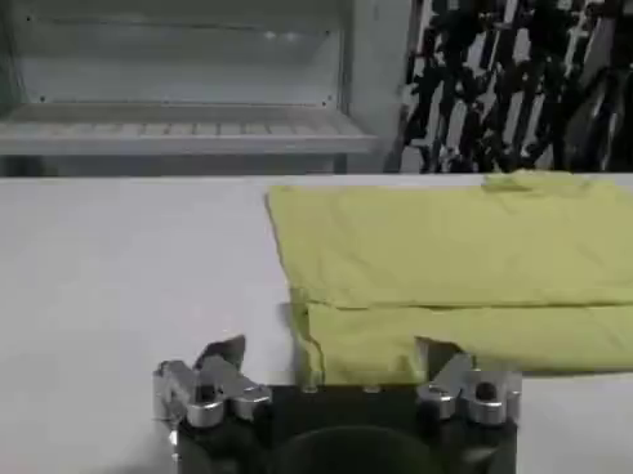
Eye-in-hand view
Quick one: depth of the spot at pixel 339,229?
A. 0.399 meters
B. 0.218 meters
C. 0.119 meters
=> A.
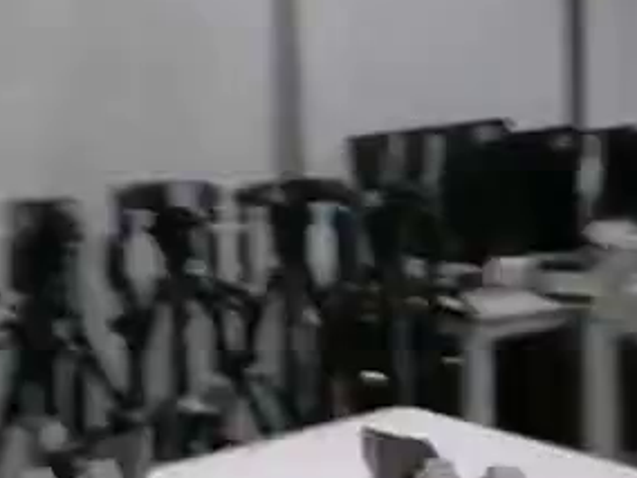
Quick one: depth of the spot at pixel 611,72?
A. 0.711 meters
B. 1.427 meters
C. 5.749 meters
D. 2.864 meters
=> D.
